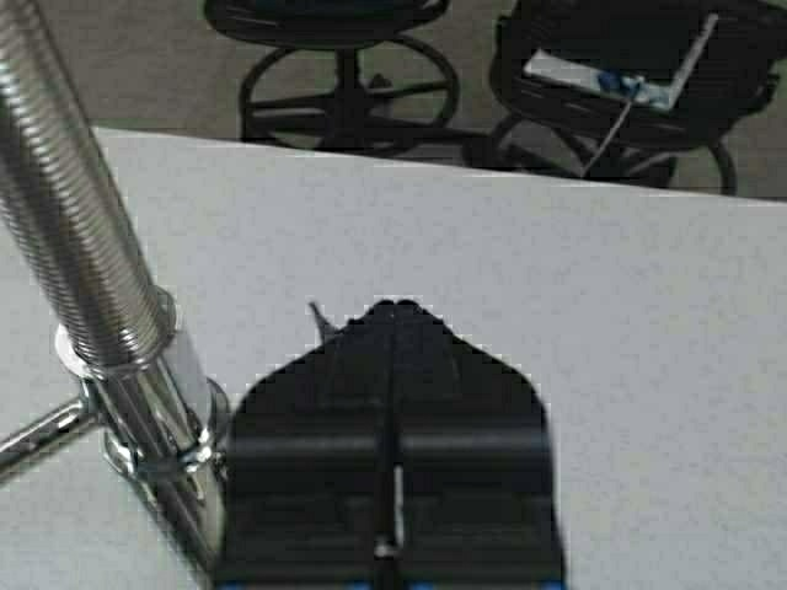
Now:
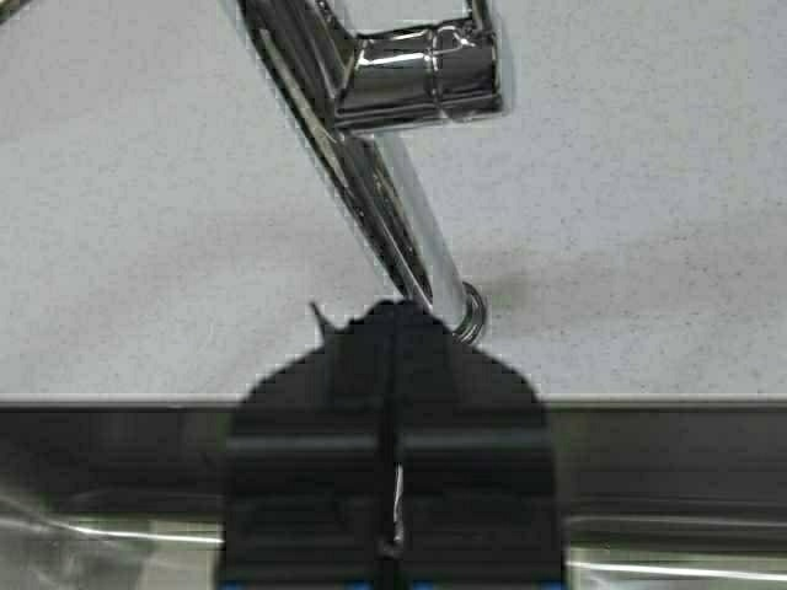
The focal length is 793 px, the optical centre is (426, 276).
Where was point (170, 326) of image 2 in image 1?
out of view
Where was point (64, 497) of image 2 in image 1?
out of view
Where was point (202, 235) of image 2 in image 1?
[44, 490]
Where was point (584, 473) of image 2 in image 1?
out of view
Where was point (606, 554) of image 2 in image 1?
out of view
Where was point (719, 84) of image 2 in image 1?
[604, 446]
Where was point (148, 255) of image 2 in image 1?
out of view
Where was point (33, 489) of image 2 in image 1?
out of view
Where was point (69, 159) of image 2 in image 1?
out of view
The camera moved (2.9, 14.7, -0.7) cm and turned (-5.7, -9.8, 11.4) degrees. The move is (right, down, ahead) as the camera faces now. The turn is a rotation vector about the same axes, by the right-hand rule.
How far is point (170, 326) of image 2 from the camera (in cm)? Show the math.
In image 1: out of view, so can't triangulate
Depth by eye ≈ 50.6 cm
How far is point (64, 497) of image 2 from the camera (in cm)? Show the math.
In image 1: out of view, so can't triangulate
Depth by eye ≈ 61.1 cm
